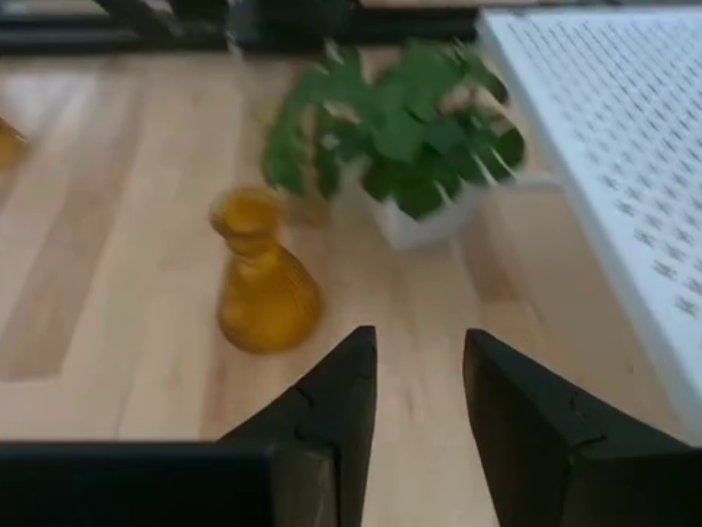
Turned upside down by a half turn, would the image show the white perforated platform in its right half?

No

To centre the white perforated platform, which direction would be productive to pan, left or right?

Right

